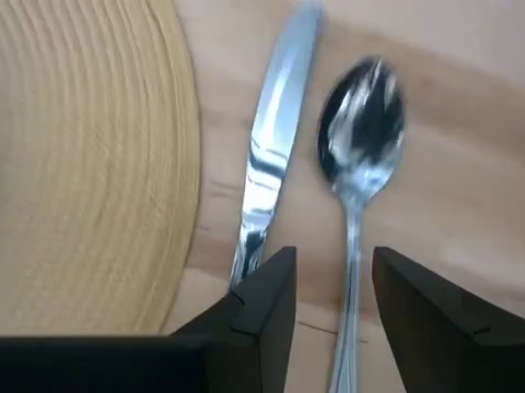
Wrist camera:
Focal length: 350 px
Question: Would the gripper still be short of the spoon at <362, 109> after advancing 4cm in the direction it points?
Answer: Yep

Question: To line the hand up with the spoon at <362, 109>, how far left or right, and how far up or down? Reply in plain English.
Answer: The in-plane displacement between the gripper axis and the spoon at <362, 109> amounts to 1.5cm right and 3.8cm up.

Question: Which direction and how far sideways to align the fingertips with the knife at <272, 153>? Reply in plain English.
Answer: Compared with the fingertips, the knife at <272, 153> sits off to the side by 2.3cm left.

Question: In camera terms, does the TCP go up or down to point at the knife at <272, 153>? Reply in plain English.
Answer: Pointing the TCP at the knife at <272, 153> means moving it in the image up.

